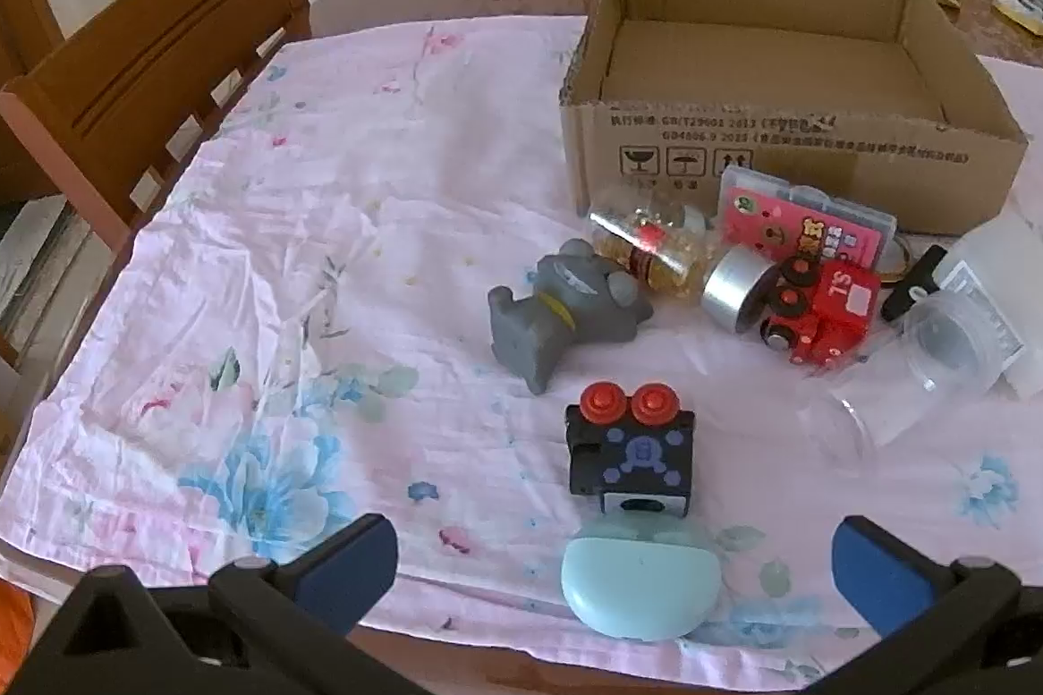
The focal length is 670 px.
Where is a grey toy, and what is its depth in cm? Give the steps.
Position in the image: (586, 297)
Endpoints: (496, 356), (626, 273)
Apparent size = √((626 − 496)² + (356 − 273)²) = 154 px
Physical size ≈ 7.1 cm
Depth = focal length × physical size ÷ apparent size = 670 × 7.1 ÷ 154 = 30.9 cm
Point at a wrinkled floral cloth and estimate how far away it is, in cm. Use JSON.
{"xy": [288, 365], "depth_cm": 31.2}
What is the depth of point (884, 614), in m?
0.112
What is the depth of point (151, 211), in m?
0.406
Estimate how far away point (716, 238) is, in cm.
30.7
